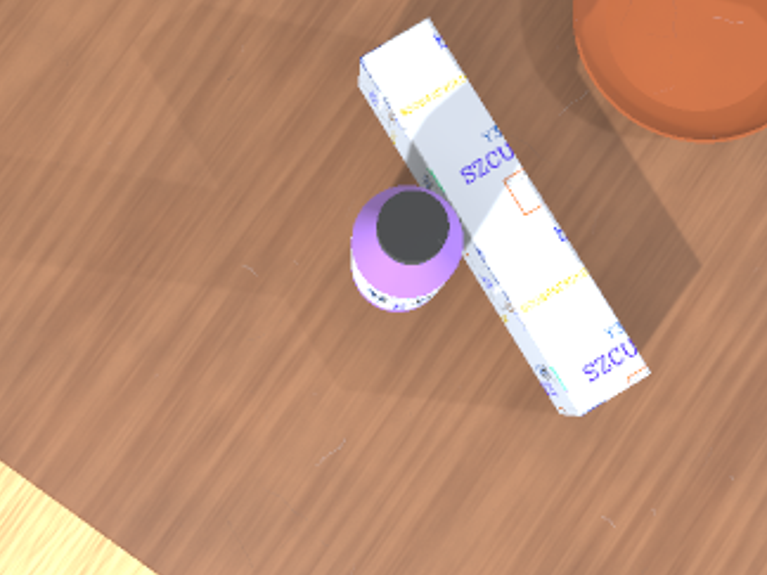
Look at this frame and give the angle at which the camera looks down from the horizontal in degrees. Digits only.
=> 85
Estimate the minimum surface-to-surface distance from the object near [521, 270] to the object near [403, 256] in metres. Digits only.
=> 0.007
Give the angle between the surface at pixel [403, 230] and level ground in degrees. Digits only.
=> 0
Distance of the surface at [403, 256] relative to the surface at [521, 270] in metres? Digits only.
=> 0.113
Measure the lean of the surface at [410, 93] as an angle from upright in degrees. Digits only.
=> 90
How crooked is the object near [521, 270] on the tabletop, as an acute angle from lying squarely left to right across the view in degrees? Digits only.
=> 59
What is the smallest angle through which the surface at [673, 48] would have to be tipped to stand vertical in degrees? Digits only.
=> 90
